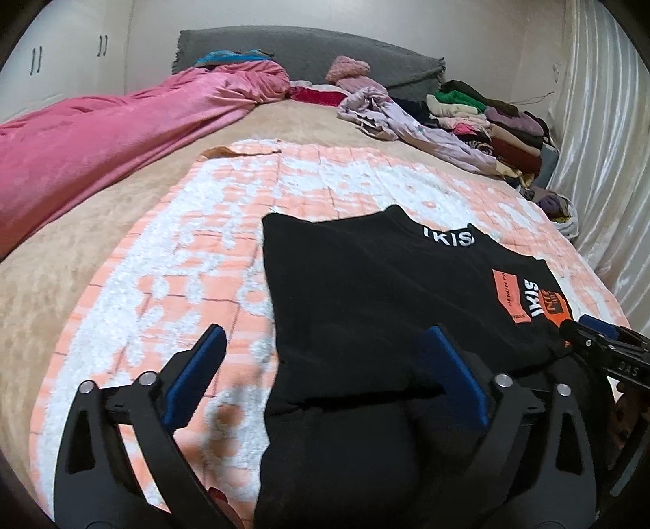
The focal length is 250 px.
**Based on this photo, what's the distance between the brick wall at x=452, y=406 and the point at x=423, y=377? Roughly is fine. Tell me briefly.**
The camera can't see the brick wall from here.

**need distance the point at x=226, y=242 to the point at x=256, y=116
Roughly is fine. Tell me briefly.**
About 76 cm.

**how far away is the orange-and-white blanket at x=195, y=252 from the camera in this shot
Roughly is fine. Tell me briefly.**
I'd say 21 cm.

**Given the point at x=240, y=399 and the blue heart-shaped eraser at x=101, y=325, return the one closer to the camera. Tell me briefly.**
No blue heart-shaped eraser in view, so I can't say.

